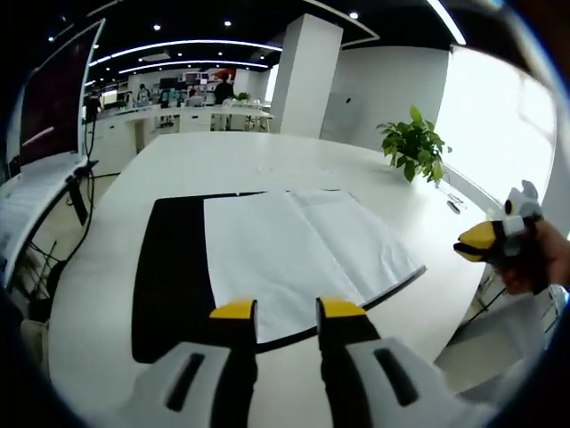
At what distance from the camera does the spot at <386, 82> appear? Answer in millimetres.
approx. 2146 millimetres
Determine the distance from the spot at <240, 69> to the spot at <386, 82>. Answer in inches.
approx. 208.9 inches
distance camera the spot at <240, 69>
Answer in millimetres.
approx. 5044 millimetres
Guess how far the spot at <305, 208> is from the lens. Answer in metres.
approx. 0.382 metres
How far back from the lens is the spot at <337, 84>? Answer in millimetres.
approx. 3032 millimetres
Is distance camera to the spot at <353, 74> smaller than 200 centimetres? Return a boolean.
false
